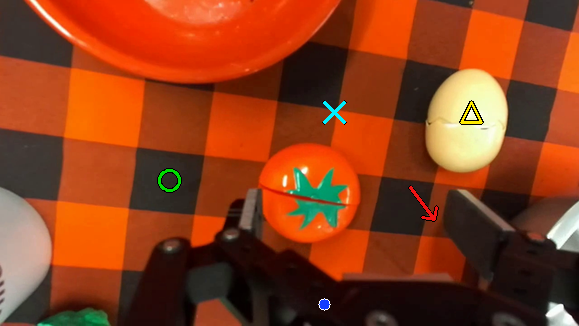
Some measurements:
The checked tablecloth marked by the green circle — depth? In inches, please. About 8.3 inches.
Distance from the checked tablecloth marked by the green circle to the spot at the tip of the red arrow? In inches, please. About 7.3 inches.
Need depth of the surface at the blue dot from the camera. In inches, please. About 3.1 inches.
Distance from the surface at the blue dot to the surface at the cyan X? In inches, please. About 6.2 inches.
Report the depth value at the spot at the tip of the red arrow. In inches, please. About 9.5 inches.
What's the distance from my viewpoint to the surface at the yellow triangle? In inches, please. About 7.5 inches.
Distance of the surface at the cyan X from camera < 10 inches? Yes.
